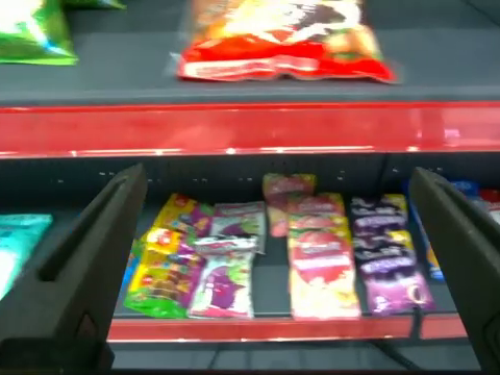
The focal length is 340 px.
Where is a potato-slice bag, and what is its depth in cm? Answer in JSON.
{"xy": [281, 43], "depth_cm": 27.3}
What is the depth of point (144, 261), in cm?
61.5
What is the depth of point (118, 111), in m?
0.267
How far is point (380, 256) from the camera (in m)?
0.629
